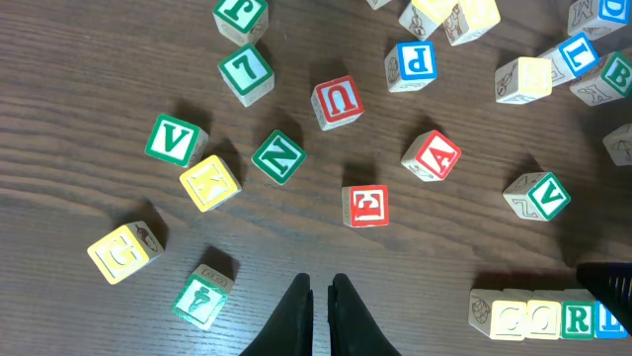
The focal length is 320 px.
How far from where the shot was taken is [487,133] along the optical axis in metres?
0.285

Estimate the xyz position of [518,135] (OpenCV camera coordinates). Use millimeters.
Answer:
(182, -39, 289)

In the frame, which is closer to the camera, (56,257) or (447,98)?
(56,257)

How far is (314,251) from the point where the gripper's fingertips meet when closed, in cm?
16.8

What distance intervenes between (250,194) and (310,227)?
5.5cm

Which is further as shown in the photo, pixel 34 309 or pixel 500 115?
pixel 500 115

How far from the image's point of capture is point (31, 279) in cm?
23.4

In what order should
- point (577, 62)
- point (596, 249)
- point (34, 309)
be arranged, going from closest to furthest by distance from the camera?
point (34, 309)
point (577, 62)
point (596, 249)

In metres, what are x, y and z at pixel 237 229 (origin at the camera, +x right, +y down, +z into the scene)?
(-0.064, 0.041, 0.254)

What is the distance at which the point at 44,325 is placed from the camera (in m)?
0.233

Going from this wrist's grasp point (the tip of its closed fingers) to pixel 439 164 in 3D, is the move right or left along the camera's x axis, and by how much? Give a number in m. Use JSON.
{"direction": "right", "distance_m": 0.094}

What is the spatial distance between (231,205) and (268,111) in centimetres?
8.1

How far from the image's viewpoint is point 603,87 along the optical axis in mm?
274

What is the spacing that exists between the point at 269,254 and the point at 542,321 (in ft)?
0.728

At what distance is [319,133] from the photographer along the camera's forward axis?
266mm

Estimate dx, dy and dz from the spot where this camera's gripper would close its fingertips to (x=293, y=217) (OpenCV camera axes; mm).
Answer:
(-19, -3, 165)

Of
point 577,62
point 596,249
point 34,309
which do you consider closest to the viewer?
point 34,309

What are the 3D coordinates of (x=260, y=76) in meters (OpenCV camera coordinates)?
(-0.042, -0.073, 0.231)

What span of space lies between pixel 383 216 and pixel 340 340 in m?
0.178

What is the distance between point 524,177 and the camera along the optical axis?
278 millimetres

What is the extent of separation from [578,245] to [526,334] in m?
0.107

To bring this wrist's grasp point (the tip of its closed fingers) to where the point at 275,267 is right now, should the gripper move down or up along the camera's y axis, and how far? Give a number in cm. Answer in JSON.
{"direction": "down", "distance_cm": 3.7}

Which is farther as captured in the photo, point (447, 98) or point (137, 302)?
point (447, 98)

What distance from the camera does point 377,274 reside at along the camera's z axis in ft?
0.876

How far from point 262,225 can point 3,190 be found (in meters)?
0.190

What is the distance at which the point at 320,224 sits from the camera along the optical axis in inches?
10.34

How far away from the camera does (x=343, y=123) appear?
252 millimetres
